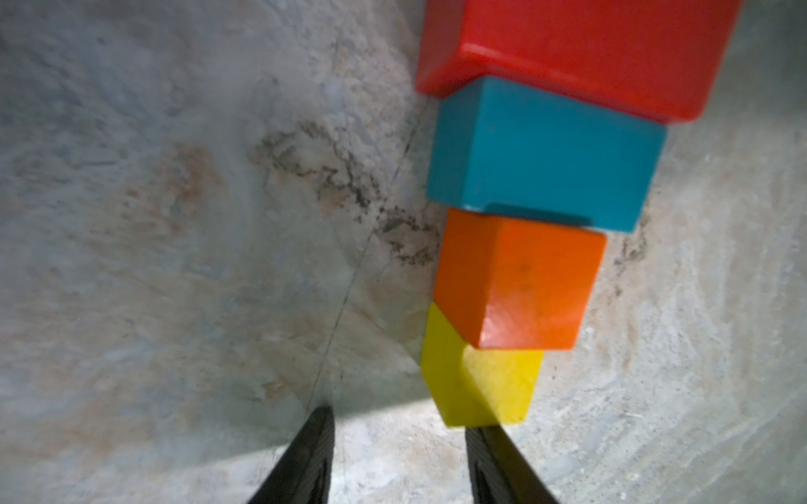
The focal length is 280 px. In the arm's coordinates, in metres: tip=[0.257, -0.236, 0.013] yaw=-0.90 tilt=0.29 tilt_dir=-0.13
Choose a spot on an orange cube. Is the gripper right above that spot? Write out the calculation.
Orange cube: at (519, 279)
Where the gripper would land: (394, 403)
Gap right in the image ≈ 0.022 m
Gap up in the image ≈ 0.053 m
Image right, in the arm's axes = (cos(yaw), sin(yaw)) = (cos(-0.90), sin(-0.90)) = (0.622, -0.783)
Image up, in the arm's axes = (-sin(yaw), cos(yaw)) = (0.783, 0.622)
Move = gap right × image right + gap up × image up = 0.022 × (0.622, -0.783) + 0.053 × (0.783, 0.622) = (0.055, 0.016) m
New position = tip + move = (0.257, -0.236) + (0.055, 0.016) = (0.312, -0.220) m
Distance to move = √(0.055² + 0.016²) = 0.057 m
Lined up (within 0.02 m)? 0.057 ≥ 0.02, so no
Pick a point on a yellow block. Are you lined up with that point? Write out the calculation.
Yellow block: at (489, 389)
Where the gripper would land: (394, 403)
Gap right in the image ≈ 0.020 m
Gap up in the image ≈ 0.022 m
Image right, in the arm's axes = (cos(yaw), sin(yaw)) = (cos(-0.90), sin(-0.90)) = (0.622, -0.783)
Image up, in the arm's axes = (-sin(yaw), cos(yaw)) = (0.783, 0.622)
Move = gap right × image right + gap up × image up = 0.020 × (0.622, -0.783) + 0.022 × (0.783, 0.622) = (0.030, -0.002) m
New position = tip + move = (0.257, -0.236) + (0.030, -0.002) = (0.287, -0.238) m
Distance to move = √(0.030² + (-0.002)²) = 0.030 m
Lined up (within 0.02 m)? 0.030 ≥ 0.02, so no
